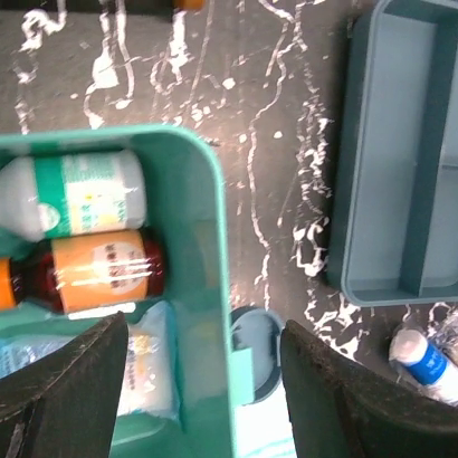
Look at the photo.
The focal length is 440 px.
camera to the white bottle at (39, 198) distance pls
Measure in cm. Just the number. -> 21.9
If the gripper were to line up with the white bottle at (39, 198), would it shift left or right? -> left
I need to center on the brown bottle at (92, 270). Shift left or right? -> left
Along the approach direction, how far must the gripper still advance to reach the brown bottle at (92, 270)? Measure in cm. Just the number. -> 7.0
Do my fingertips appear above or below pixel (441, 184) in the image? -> below
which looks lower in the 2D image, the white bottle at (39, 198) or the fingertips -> the fingertips
